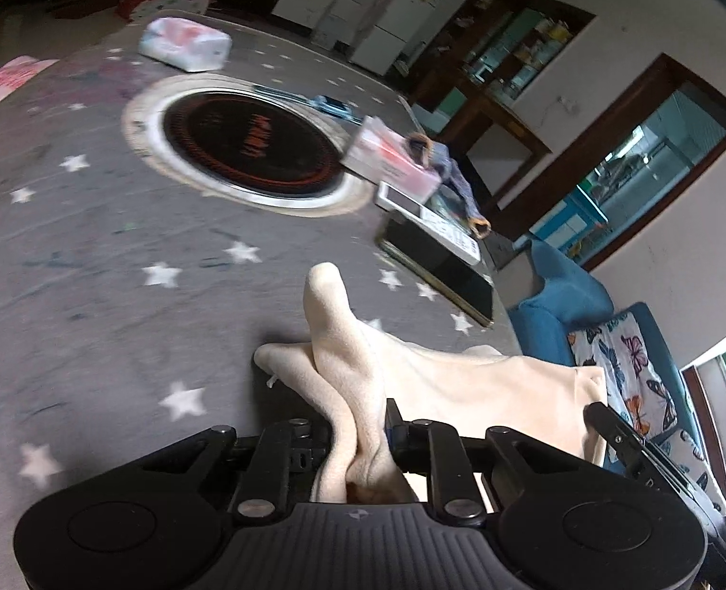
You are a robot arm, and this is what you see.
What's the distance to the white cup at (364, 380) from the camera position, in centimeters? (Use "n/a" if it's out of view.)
n/a
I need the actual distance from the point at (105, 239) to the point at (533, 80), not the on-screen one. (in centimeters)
330.0
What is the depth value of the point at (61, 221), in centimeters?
18.5
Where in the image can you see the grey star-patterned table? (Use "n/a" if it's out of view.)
(72, 271)
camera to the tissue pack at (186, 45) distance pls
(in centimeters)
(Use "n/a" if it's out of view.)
36.6
